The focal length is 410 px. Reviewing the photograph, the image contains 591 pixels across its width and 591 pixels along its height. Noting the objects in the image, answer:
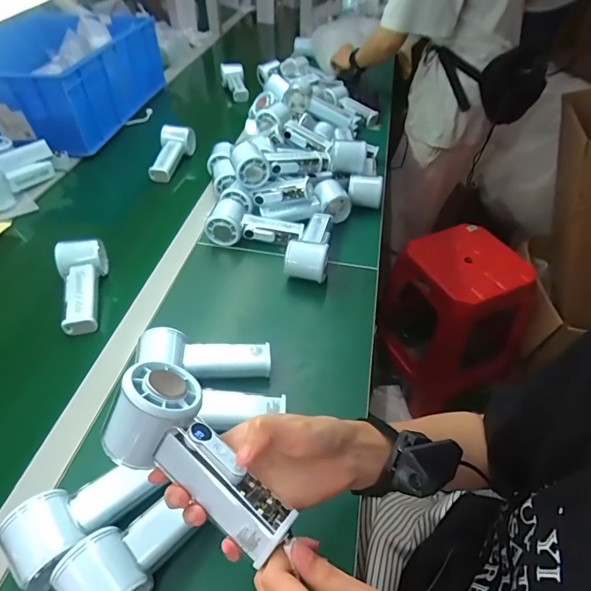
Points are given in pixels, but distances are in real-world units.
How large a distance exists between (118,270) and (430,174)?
0.93 meters

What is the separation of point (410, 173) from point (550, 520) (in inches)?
42.66

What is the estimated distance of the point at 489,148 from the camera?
1.19m

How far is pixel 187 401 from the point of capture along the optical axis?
0.977 feet

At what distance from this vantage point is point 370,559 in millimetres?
519

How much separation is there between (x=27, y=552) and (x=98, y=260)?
0.38 m

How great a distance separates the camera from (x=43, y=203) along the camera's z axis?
84.5cm

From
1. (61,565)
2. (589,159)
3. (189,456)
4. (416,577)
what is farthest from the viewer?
(589,159)

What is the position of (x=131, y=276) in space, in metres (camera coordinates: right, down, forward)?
(-0.439, -0.051, 1.096)

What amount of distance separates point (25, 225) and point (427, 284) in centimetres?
91.7

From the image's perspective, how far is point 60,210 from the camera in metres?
0.88

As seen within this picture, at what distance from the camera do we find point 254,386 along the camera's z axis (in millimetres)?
491

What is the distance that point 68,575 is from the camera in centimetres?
31.7

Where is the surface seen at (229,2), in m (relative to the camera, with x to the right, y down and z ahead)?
(-0.326, -1.447, 2.021)

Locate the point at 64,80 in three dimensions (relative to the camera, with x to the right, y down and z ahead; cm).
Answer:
(-45.6, -42.3, 80.7)

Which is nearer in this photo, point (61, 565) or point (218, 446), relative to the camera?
point (218, 446)

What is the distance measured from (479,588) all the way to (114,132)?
3.526 ft

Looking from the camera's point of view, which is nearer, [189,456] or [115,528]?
[189,456]

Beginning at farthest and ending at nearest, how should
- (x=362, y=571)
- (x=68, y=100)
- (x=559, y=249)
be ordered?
(x=559, y=249), (x=68, y=100), (x=362, y=571)

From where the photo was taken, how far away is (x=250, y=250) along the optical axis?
2.218 feet

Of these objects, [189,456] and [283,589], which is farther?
[189,456]

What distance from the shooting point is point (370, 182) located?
0.74m

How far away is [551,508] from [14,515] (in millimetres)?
417
